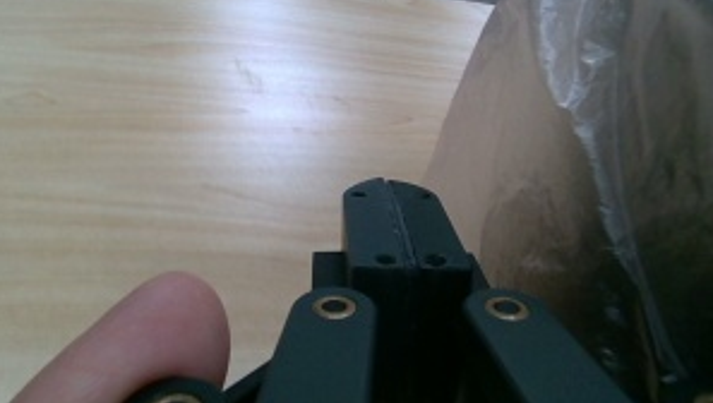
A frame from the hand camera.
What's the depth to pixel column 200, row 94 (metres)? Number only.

0.277

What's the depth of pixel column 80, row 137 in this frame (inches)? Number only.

9.2

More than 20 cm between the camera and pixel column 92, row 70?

yes

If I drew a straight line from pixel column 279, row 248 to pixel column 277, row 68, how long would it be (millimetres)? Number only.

141

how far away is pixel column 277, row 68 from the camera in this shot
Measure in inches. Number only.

12.4

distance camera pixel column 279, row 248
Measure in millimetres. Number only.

219

